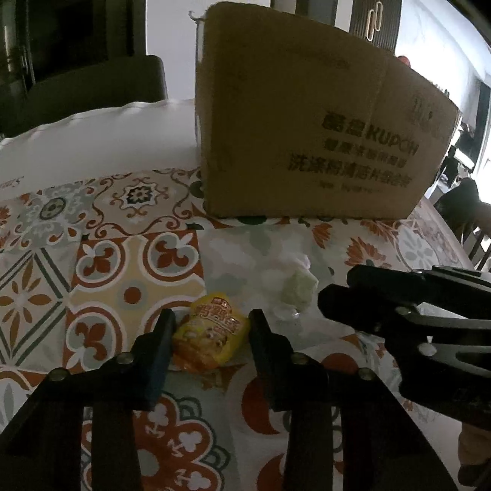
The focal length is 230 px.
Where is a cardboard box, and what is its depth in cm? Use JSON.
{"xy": [313, 121], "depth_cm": 11.2}
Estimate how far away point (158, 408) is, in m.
0.098
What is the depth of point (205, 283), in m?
0.145
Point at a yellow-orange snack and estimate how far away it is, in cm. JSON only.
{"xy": [206, 342], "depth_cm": 10.4}
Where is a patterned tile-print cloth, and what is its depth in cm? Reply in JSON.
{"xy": [43, 280], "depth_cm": 13.7}
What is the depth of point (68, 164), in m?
0.237
